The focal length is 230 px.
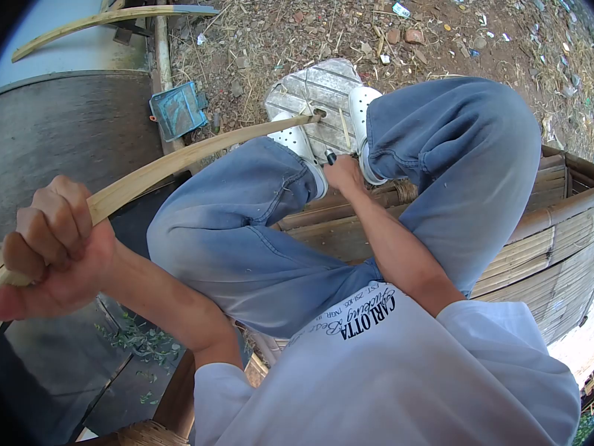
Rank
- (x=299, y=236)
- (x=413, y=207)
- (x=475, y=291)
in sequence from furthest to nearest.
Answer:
(x=299, y=236) → (x=475, y=291) → (x=413, y=207)

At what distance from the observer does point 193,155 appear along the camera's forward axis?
20.5 centimetres

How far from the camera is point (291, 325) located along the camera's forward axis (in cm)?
33.1

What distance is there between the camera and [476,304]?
177mm

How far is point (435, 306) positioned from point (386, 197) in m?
0.634

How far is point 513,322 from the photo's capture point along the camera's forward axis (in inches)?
5.77

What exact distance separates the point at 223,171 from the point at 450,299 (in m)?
0.388

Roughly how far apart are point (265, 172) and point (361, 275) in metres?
0.268

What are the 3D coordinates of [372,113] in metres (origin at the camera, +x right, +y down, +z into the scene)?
(0.156, -0.231, 0.421)

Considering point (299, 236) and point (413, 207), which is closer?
point (413, 207)

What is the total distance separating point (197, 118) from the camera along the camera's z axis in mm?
1102

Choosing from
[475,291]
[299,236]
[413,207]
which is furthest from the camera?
[299,236]

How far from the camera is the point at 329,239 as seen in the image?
0.897m

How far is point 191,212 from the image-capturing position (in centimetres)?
27.6

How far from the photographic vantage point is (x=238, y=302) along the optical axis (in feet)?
0.965

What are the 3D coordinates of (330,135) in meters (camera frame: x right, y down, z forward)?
(0.088, -0.239, 0.588)

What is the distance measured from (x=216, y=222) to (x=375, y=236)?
0.234 metres

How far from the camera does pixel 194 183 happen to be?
338 millimetres

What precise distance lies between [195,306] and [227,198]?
0.184 meters

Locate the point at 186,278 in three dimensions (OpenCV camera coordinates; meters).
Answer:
(-0.140, 0.070, 0.259)

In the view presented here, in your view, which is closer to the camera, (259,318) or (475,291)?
(259,318)

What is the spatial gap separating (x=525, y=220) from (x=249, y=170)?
0.676 m
